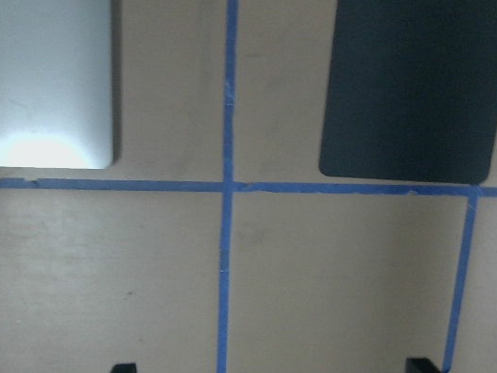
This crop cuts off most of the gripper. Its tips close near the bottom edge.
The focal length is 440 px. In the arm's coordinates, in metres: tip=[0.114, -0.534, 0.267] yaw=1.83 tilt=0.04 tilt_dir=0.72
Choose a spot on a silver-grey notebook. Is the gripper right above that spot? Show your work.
Silver-grey notebook: at (23, 89)
Going straight down, the gripper lands at: (244, 231)
Gap right in the picture ~ -0.195 m
Gap up in the picture ~ 0.135 m
Picture right, in the arm's axes = (cos(yaw), sin(yaw)) = (cos(1.83), sin(1.83)) = (-0.256, 0.967)
Picture up, in the arm's axes = (-sin(yaw), cos(yaw)) = (-0.967, -0.256)
Move = gap right * picture right + gap up * picture up = -0.195 * (-0.256, 0.967) + 0.135 * (-0.967, -0.256) = (-0.081, -0.223) m
Goal = tip + move = (0.114, -0.534) + (-0.081, -0.223) = (0.033, -0.757) m
Distance to move = sqrt((-0.081)**2 + (-0.223)**2) = 0.237 m
Lined up (within 0.02 m)? 0.237 >= 0.02, so no
